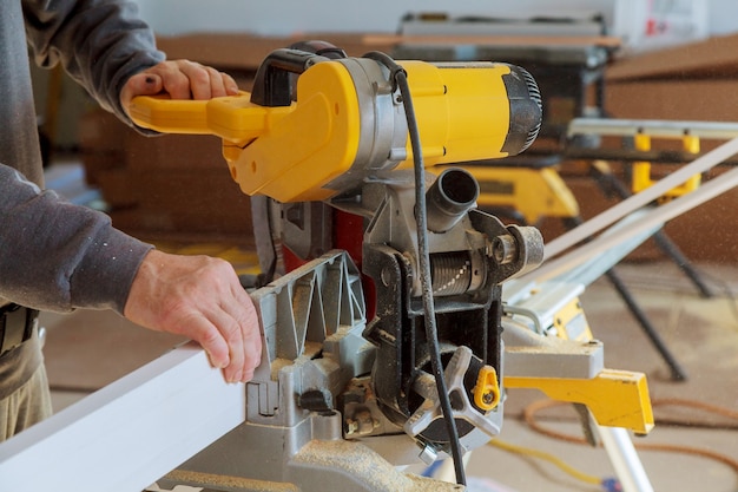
### For this image, is the camera closer to the black power cord at column 424, row 257 or not, when compared with the metal stand leg at column 640, row 316?
[A] Yes
[B] No
A

### 80 cm — is the yellow miter saw housing at column 353, row 119 closer than that to the camera?
[A] Yes
[B] No
B

### Is the yellow lever at column 487, row 388 set back farther from the camera than the surface at column 201, row 164?
[A] No
[B] Yes
A

### What's the camera's distance to the surface at column 494, row 130?
[A] 166 cm
[B] 94 cm
A

### The surface at column 436, row 103 is how far from the camera?
[A] 24 cm
[B] 85 cm
[C] 161 cm
[D] 45 cm
C

### Report the depth value at the surface at column 677, row 32.
[A] 467 cm
[B] 110 cm
[C] 226 cm
A

### how far away is the yellow lever at column 487, row 388 from the yellow miter saw housing at column 353, row 119
[A] 16 cm
[B] 31 cm
B

